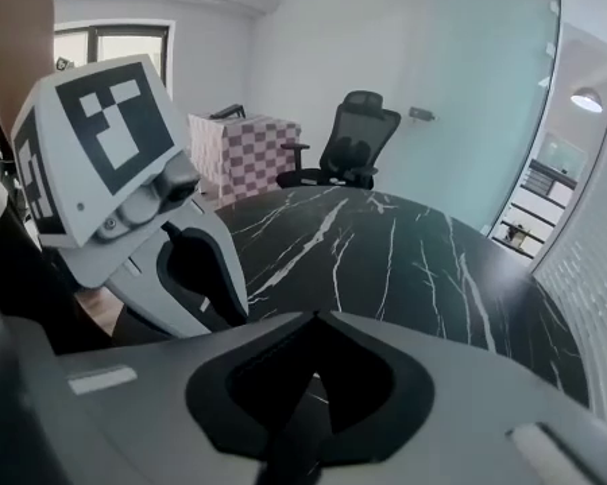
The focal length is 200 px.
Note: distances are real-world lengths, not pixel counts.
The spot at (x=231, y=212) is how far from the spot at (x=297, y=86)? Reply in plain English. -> The Euclidean distance from the spot at (x=297, y=86) to the spot at (x=231, y=212) measures 80.4 inches.
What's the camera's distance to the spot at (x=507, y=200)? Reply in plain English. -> The distance between the lens and the spot at (x=507, y=200) is 41.4 inches.
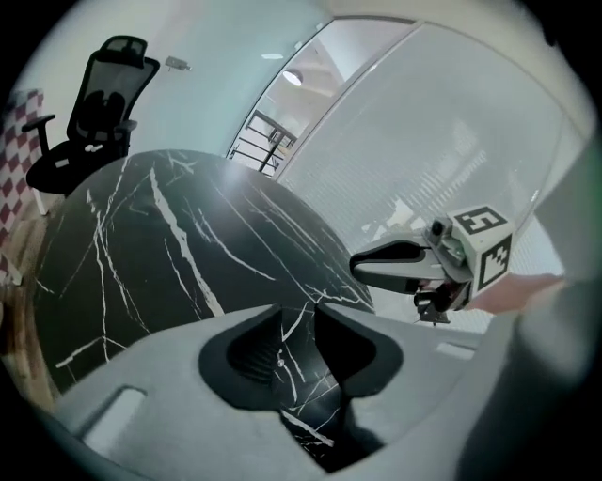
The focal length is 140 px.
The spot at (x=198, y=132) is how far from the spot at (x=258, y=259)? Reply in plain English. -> The Euclidean distance from the spot at (x=258, y=259) to the spot at (x=198, y=132) measures 61.4 inches.
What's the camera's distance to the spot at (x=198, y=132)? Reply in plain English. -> The distance between the lens and the spot at (x=198, y=132) is 39.4 inches.
